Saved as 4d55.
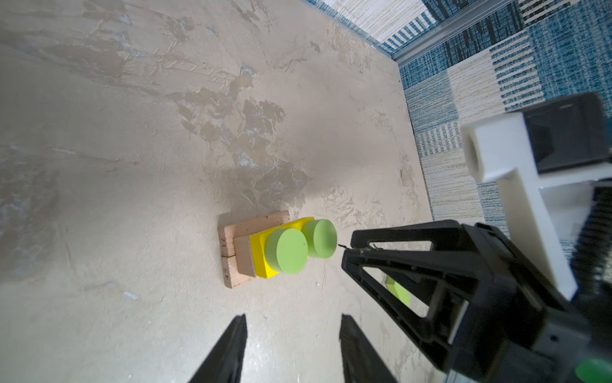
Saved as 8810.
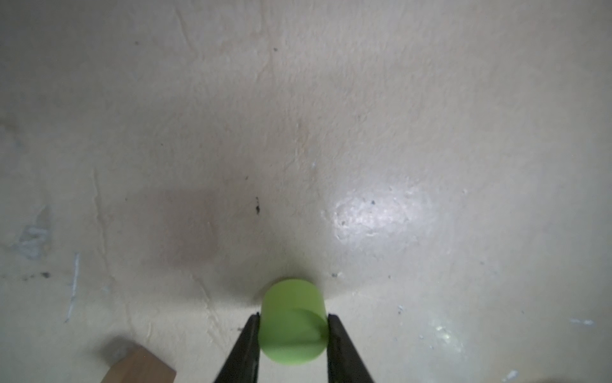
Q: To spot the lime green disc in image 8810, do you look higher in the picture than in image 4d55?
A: no
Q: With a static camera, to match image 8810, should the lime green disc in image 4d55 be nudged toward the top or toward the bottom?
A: toward the bottom
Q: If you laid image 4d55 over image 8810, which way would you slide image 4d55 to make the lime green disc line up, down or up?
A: down
